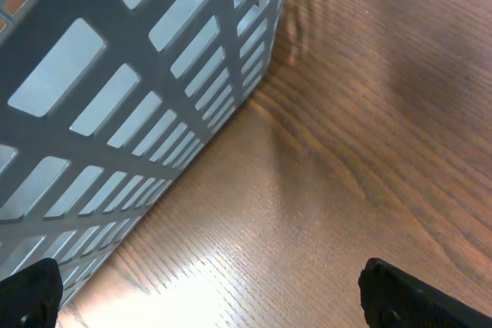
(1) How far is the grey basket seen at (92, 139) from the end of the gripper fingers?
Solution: 5.7 centimeters.
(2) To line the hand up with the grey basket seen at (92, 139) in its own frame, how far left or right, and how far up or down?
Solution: Left 3.7 centimeters; up 3.6 centimeters.
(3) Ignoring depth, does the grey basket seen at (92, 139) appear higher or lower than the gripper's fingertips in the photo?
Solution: Higher.
